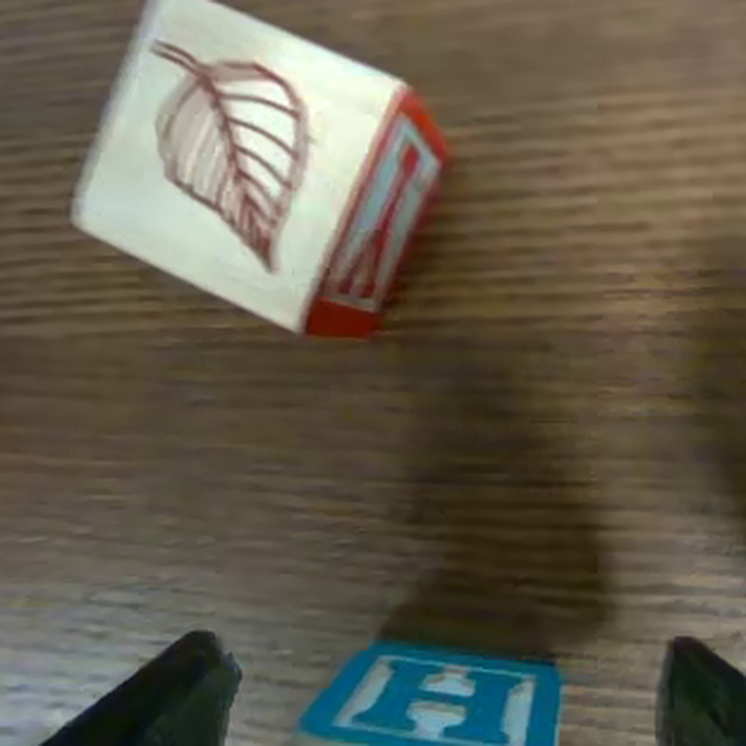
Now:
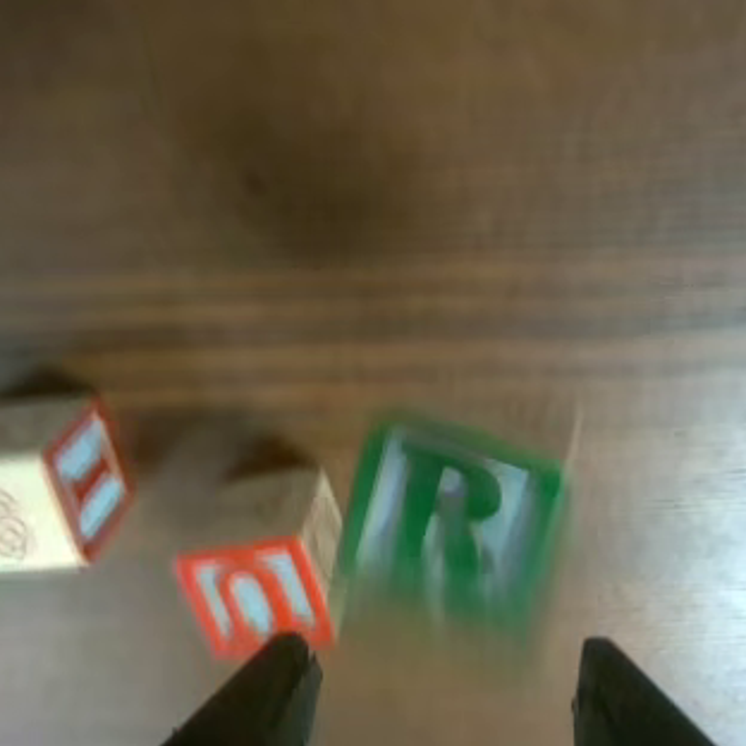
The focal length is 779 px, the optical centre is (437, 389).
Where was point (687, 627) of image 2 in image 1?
out of view
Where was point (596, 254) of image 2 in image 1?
out of view
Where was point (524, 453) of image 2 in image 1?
out of view
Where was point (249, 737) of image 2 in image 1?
on the gripper
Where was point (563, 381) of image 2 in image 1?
out of view
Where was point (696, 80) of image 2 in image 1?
out of view
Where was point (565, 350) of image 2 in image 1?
out of view
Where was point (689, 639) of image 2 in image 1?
out of view
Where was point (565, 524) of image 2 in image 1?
out of view
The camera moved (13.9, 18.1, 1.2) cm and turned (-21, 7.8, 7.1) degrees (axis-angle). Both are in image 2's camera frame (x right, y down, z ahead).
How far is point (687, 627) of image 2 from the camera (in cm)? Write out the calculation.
Same point in image 1: out of view, so can't triangulate
Depth ≈ 21.4 cm
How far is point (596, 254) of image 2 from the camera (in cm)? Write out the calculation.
Same point in image 1: out of view, so can't triangulate
Depth ≈ 17.3 cm
